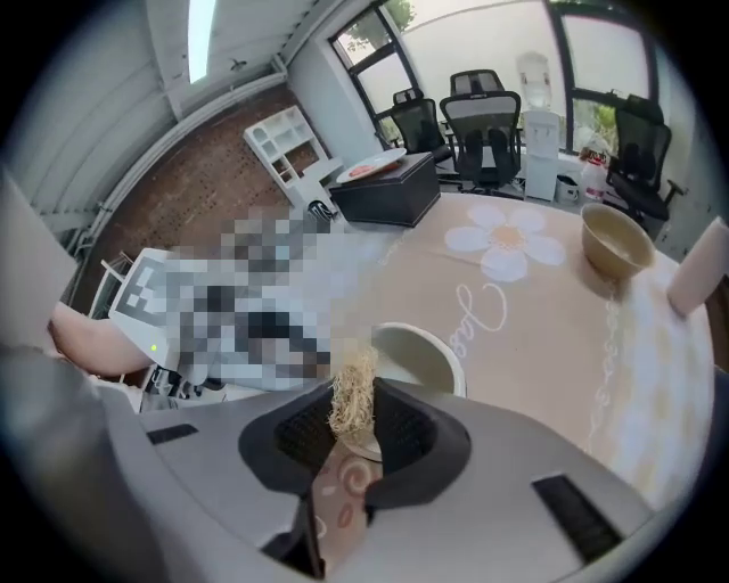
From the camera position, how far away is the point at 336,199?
0.379m

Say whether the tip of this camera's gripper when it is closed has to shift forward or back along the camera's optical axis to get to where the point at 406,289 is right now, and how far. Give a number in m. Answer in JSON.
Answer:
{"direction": "forward", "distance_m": 0.118}

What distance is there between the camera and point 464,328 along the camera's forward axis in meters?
0.162

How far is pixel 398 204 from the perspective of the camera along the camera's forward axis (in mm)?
274

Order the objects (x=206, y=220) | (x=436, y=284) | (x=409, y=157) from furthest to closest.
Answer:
(x=206, y=220), (x=409, y=157), (x=436, y=284)

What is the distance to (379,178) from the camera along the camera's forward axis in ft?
0.845

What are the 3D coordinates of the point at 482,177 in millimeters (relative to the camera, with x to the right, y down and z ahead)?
(923, -887, 981)

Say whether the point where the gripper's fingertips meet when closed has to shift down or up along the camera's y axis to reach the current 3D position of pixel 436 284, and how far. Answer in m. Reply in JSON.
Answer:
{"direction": "up", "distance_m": 0.066}

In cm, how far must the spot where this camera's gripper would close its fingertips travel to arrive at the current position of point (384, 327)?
4.3

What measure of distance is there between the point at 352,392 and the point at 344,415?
1.5cm

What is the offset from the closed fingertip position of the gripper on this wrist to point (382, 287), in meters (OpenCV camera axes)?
(0.039, -0.063, 0.138)

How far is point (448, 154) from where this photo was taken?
1350 millimetres

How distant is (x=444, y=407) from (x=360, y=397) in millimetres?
48

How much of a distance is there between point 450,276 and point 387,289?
86 mm

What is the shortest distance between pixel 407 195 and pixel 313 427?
310 millimetres

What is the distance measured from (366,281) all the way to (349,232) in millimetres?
178

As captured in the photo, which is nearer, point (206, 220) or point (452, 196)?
point (452, 196)

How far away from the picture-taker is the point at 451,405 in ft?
0.202

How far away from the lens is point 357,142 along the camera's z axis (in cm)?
222.9

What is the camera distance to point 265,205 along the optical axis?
2464 mm

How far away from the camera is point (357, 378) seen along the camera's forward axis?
9.5 cm

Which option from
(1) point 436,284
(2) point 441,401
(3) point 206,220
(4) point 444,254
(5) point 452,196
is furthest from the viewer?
(3) point 206,220

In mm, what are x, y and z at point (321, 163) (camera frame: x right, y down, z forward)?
(-682, -2364, 2613)

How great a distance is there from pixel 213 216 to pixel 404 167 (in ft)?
10.059

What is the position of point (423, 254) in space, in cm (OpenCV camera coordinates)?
(9.6, -6.1, 24.8)

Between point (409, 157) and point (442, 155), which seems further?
point (442, 155)
